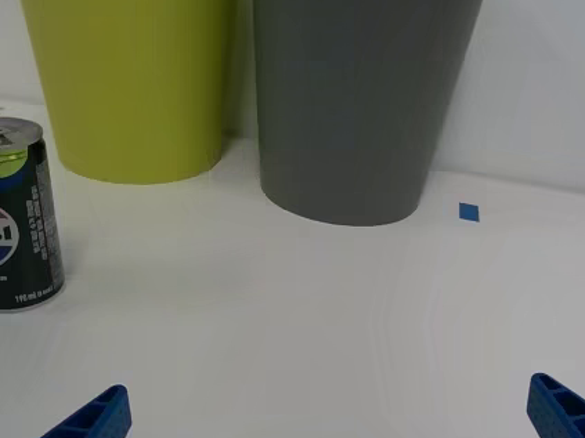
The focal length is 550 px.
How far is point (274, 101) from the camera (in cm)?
44.3
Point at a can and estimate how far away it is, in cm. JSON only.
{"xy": [31, 260], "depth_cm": 31.1}
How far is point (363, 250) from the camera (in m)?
0.440
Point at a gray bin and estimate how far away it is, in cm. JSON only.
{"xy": [358, 64], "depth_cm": 39.5}
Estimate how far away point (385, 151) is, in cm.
43.9
